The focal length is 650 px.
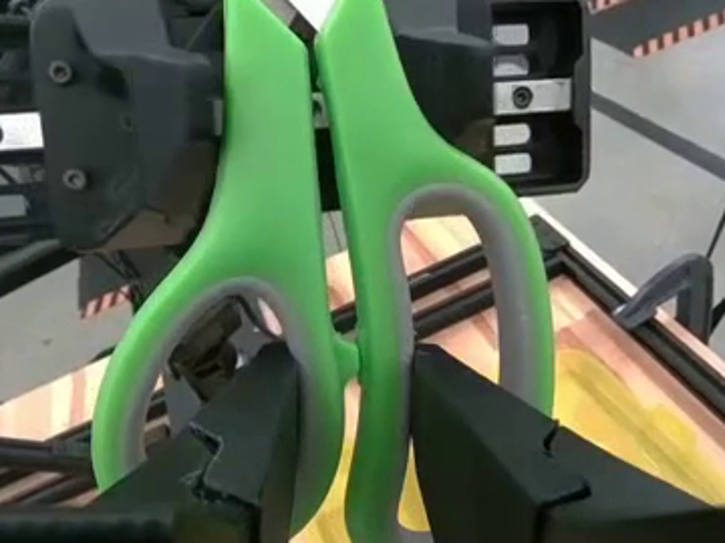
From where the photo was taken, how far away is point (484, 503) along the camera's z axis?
77mm

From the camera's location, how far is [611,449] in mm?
543

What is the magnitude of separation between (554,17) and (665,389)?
0.47m

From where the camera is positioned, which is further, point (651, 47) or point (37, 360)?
point (651, 47)

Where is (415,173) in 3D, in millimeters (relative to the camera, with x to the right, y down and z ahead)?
(8, -15, 105)

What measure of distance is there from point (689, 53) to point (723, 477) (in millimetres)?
2528

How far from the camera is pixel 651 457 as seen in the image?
1.743 feet

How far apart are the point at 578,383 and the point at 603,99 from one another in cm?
218.1

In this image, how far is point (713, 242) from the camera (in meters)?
1.77

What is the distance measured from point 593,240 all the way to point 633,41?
4.132ft

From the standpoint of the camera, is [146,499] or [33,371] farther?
[33,371]

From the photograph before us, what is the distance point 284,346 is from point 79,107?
0.08 metres

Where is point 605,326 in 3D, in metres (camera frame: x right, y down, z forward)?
(0.222, 0.051, 0.631)

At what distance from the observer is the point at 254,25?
0.317 ft

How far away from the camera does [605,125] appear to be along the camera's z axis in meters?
2.40

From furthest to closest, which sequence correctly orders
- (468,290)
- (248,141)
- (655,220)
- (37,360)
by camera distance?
(37,360)
(655,220)
(468,290)
(248,141)

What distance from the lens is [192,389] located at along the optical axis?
63.9cm

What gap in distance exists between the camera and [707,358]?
57.5cm

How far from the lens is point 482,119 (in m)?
0.13

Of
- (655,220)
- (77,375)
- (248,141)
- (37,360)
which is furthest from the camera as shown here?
(37,360)

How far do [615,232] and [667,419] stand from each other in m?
1.54

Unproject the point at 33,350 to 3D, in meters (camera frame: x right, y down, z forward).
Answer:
(-1.185, 0.287, 2.244)
